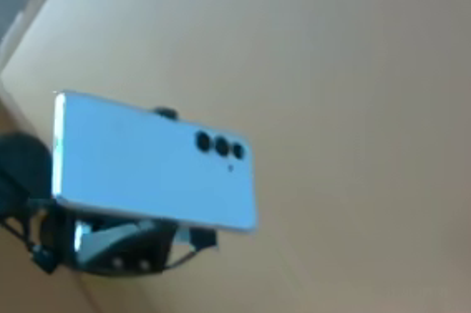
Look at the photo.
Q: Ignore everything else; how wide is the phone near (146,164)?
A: 6.6 cm.
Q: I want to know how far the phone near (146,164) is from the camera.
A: 32.8 cm.
